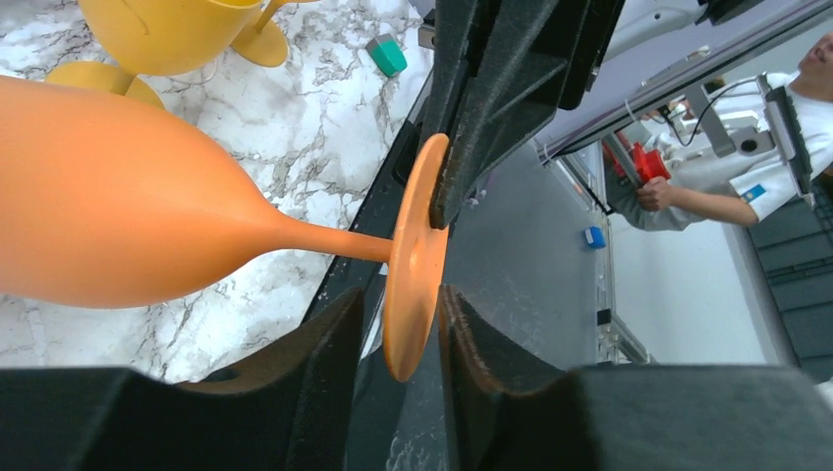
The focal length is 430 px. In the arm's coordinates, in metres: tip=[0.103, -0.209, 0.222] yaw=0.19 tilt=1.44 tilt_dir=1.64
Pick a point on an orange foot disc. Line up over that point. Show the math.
Orange foot disc: pixel (420, 242)
Where the gripper would land: (399, 294)
Gap right in the image ≈ -0.010 m (measured in the arm's xy plane; from this camera angle, the point appears right of the landing spot)
Gap up in the image ≈ 0.008 m
Image right, in the arm's axes = (cos(yaw), sin(yaw)) = (cos(0.19), sin(0.19)) = (0.982, 0.189)
Image up, in the arm's axes = (-sin(yaw), cos(yaw)) = (-0.189, 0.982)
Move = gap right × image right + gap up × image up = -0.010 × (0.982, 0.189) + 0.008 × (-0.189, 0.982) = (-0.011, 0.006) m
Goal = tip + move = (0.103, -0.209) + (-0.011, 0.006) = (0.092, -0.203) m
Distance to move = √((-0.011)² + 0.006²) = 0.013 m
Lined up already (within 0.02 m)? 0.013 < 0.02, so yes
